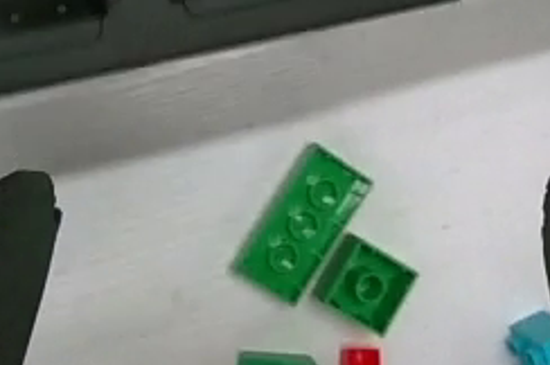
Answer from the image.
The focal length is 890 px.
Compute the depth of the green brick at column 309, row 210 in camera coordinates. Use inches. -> 14.9 inches
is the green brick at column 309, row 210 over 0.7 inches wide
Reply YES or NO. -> YES
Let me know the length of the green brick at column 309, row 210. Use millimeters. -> 63 millimeters
